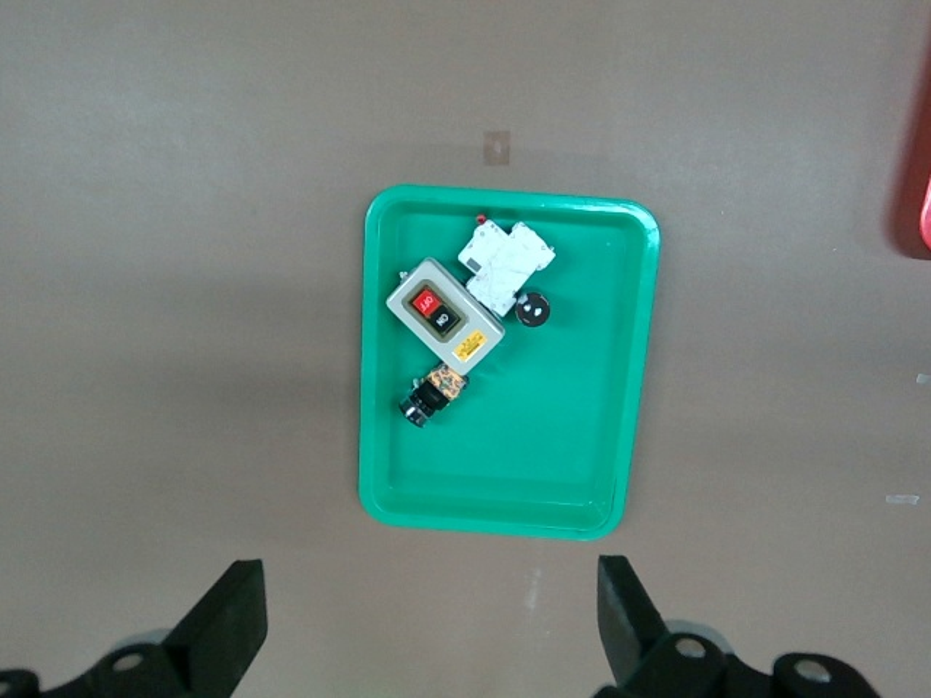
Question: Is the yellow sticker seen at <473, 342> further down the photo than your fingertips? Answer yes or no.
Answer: no

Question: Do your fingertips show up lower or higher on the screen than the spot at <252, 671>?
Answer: higher

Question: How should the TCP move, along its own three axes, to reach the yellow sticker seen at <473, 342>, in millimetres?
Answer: right 13 millimetres, then up 44 millimetres, then forward 341 millimetres

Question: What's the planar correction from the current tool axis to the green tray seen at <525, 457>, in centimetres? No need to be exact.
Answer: right 7 centimetres, then down 8 centimetres

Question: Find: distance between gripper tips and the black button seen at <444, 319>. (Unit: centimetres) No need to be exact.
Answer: 34 centimetres

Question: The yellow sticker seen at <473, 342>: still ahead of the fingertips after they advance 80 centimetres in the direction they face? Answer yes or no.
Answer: no

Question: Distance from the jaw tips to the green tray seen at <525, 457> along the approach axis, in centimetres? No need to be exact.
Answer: 41 centimetres

